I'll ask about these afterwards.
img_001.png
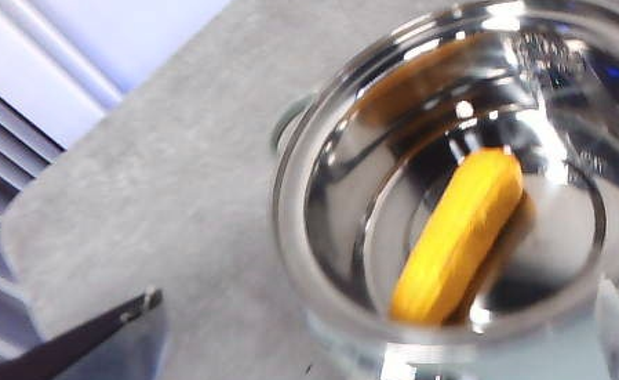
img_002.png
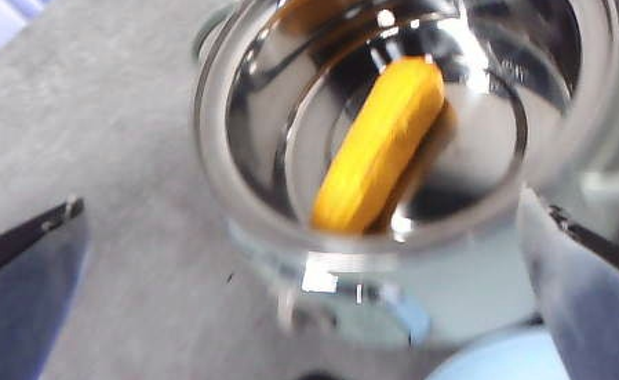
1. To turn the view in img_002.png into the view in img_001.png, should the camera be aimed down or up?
up
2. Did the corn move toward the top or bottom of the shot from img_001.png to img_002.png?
top
